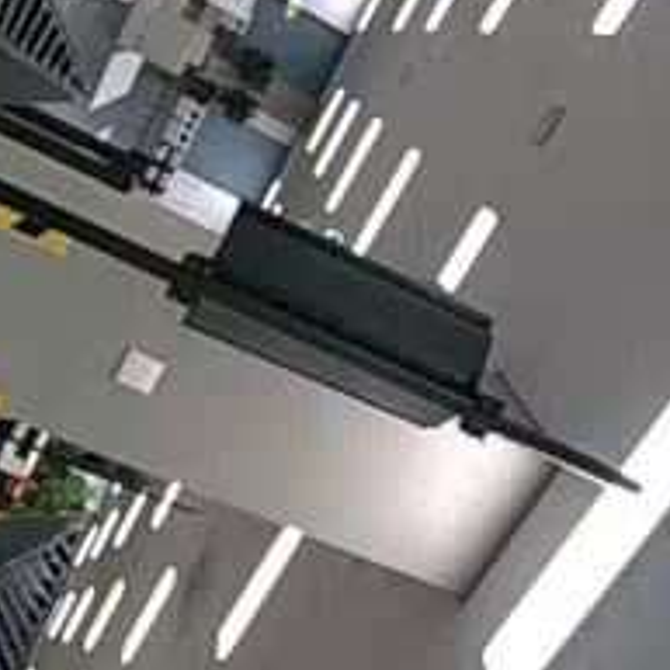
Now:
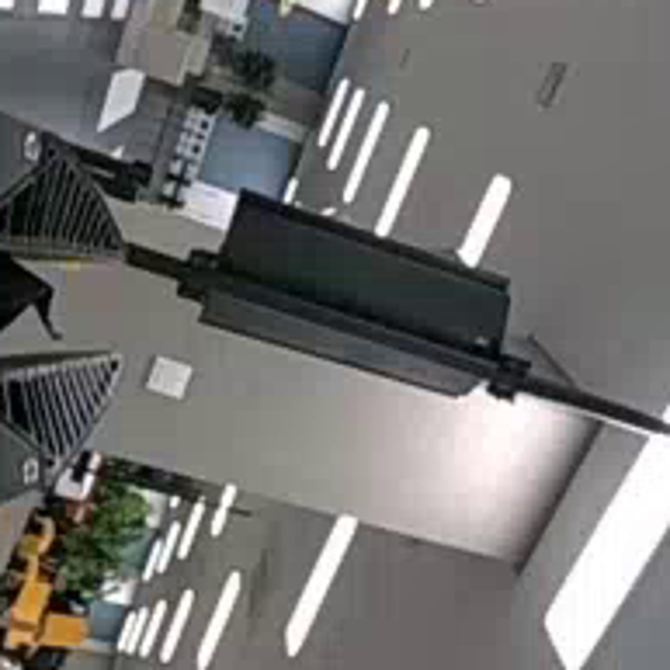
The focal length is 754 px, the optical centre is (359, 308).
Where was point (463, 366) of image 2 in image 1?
[438, 399]
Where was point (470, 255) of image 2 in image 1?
[449, 282]
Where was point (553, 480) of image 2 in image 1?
[506, 517]
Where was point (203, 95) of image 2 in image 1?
[197, 85]
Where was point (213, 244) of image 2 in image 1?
[207, 250]
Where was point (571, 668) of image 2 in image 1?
out of view
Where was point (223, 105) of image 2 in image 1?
[216, 98]
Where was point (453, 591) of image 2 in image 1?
[392, 615]
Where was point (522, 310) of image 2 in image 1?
[500, 350]
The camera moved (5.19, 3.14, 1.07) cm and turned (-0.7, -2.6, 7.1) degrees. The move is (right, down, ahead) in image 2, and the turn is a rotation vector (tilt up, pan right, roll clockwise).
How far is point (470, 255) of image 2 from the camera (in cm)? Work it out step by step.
In image 1: (449, 282)
Lens distortion: small
Without the rotation = (449, 282) rotated by (0.7, 2.6, -7.1) degrees = (479, 259)
Disparity in x = 479 - 470 = 9 px, too small to triangulate
Depth by eye: about 454.7 cm
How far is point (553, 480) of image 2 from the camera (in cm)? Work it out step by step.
In image 1: (506, 517)
Lens distortion: small
Without the rotation = (506, 517) rotated by (0.7, 2.6, -7.1) degrees = (566, 487)
Disparity in x = 566 - 553 = 13 px
Pixels from centre = 566 - 359 = 207 px
Depth = (focal length * move right - pixels from centre * move ahead) / disparity = (754 * 5.19 - 207 * 1.07) / 13 = (3913.26 - 221.49) / 13 = 3691.77 / 13 = 284.0 cm
